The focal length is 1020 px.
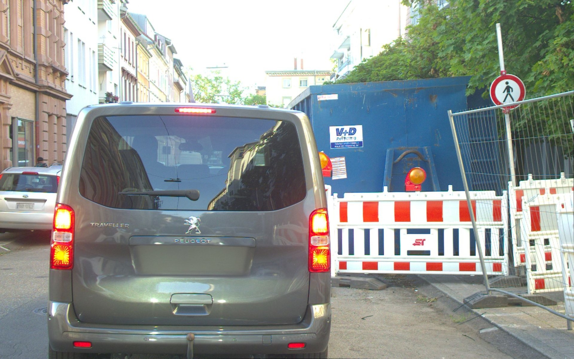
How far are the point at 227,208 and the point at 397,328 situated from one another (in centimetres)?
385

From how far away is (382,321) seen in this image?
9973 mm

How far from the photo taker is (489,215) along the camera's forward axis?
1195cm

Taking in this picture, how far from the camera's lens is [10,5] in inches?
1184

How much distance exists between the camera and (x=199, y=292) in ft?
20.8

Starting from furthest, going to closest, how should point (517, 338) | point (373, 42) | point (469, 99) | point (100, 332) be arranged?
point (373, 42) → point (469, 99) → point (517, 338) → point (100, 332)

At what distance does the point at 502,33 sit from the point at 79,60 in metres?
32.4

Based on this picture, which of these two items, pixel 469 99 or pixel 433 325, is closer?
pixel 433 325

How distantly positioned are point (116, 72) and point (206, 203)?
50732 millimetres

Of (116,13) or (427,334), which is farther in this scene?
(116,13)

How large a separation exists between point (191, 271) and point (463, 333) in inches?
152

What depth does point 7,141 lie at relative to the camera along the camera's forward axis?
30235 mm

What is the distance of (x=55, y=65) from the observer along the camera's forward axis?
35882mm

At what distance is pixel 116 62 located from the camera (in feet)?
174

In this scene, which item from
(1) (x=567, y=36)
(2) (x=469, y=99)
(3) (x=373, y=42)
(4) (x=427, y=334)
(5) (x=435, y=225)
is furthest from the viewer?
(3) (x=373, y=42)

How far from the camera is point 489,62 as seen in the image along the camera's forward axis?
14.8 meters

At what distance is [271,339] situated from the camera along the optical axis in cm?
629

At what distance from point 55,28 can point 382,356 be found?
3010 cm

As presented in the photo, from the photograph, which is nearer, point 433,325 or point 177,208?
point 177,208

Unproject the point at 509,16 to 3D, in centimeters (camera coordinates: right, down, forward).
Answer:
(268, -189, 1222)

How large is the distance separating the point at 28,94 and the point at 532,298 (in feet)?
82.5

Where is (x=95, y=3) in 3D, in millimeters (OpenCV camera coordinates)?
(-8802, -7944, 47539)

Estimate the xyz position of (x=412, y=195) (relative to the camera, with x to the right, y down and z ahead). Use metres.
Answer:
(1.73, 0.26, 13.92)
